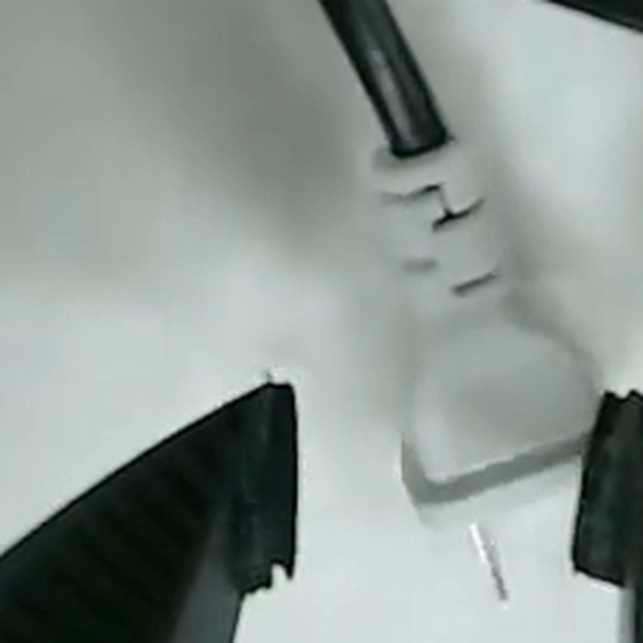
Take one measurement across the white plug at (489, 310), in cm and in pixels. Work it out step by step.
Physical size ≈ 3.4 cm
Edges: (476, 172), (507, 502)
Size in pixels = √((507 - 476)² + (502 - 172)²) = 331 px
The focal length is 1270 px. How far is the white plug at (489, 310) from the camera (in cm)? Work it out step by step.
Depth = focal length · physical size / size in pixels = 1270 · 3.4 / 331 = 13.0 cm
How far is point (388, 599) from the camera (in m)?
0.155
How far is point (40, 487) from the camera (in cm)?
14.9
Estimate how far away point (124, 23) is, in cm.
11.9
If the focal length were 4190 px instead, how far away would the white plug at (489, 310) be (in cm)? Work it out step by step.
Depth = focal length · physical size / size in pixels = 4190 · 3.4 / 331 = 43.0 cm
